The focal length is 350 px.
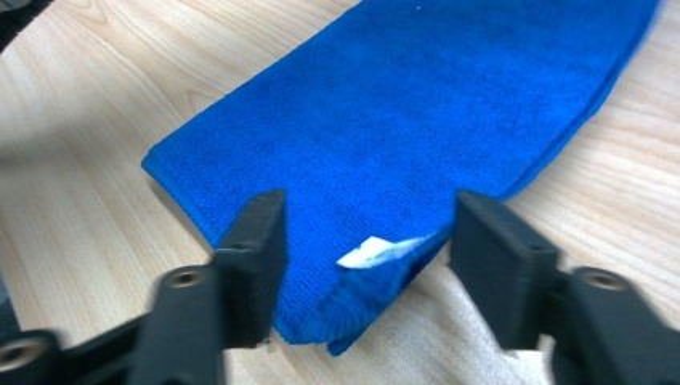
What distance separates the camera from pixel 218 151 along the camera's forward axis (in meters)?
0.178

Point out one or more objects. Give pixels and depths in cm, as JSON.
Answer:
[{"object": "blue cloth", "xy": [417, 121], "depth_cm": 17.1}, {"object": "small white label", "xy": [377, 251], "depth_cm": 12.8}]

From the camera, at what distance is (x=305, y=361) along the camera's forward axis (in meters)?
0.123

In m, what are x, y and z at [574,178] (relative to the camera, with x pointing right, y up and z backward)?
(0.101, 0.006, -0.148)

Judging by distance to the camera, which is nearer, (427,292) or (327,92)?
(427,292)

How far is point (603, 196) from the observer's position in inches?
5.59

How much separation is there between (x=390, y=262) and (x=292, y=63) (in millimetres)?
142

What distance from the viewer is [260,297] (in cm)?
7.2

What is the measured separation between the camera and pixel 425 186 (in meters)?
0.149

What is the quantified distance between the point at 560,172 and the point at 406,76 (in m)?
0.089

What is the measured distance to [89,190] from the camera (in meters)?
0.187

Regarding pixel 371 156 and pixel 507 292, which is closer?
pixel 507 292

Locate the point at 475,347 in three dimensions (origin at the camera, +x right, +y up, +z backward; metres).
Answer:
(0.047, -0.054, -0.120)

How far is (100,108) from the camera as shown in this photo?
22.5cm

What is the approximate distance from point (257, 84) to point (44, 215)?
133 mm

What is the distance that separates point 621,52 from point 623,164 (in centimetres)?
6.7

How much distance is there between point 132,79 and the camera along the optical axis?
0.777ft

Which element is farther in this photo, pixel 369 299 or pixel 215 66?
pixel 215 66
